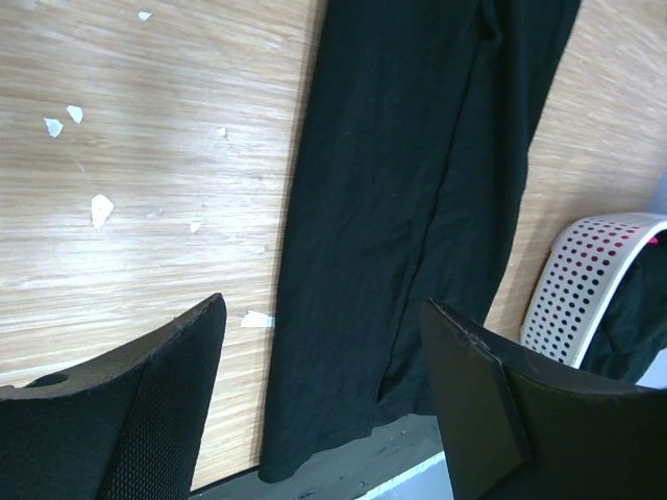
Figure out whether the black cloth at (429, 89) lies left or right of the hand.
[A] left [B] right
[B]
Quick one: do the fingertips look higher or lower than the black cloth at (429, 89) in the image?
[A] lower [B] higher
[A]
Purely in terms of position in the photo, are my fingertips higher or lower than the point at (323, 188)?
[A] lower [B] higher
[A]
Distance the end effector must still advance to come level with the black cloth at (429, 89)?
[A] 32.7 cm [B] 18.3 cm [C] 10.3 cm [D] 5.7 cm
[B]
